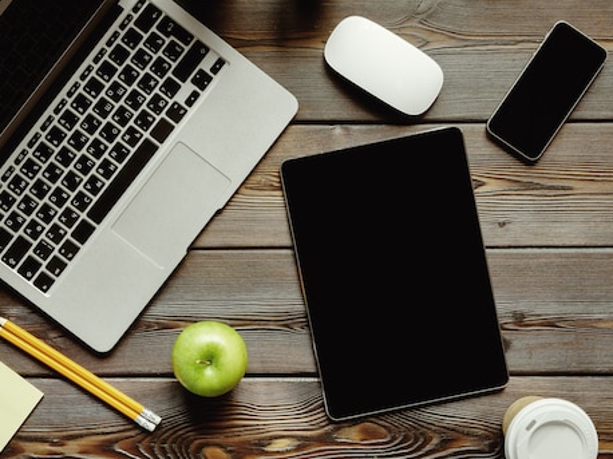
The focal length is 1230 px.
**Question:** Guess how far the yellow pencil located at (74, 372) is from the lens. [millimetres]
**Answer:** It's about 1162 mm away.

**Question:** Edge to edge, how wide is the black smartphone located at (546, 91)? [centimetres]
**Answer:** It measures about 5.9 cm.

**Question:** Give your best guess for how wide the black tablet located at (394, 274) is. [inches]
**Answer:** Somewhere near 6.9 in.

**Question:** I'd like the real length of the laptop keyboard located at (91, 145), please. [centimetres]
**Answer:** I'd say 27.9 cm.

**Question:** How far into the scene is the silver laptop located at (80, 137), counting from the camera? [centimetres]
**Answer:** It's roughly 115.8 cm from the lens.

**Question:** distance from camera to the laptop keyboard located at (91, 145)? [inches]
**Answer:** That's 45.6 in.

